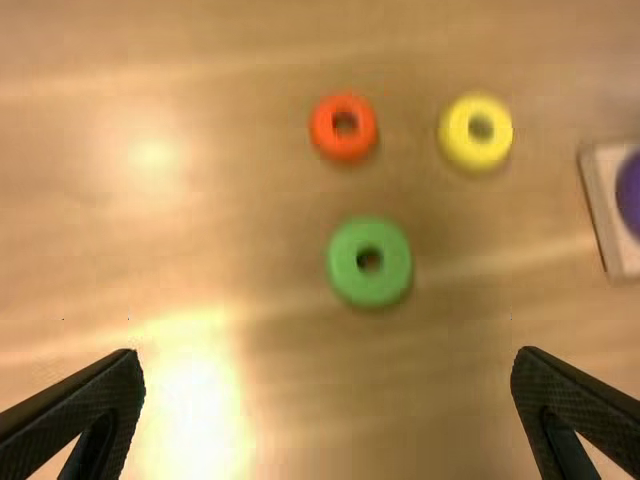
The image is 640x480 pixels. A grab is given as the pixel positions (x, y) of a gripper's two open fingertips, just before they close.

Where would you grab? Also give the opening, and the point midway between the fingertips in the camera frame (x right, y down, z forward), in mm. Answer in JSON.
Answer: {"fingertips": [[340, 210], [389, 316]], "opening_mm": 72, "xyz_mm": [25, 15, 242]}

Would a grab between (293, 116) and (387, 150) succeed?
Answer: Yes

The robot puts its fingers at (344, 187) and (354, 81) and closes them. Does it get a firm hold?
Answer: Yes

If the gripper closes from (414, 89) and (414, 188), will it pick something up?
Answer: No

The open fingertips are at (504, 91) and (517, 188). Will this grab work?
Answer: No

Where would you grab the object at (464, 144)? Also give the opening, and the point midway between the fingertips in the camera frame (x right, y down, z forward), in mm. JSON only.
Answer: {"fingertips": [[435, 101], [504, 176]], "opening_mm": 69, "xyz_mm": [99, -67, 263]}

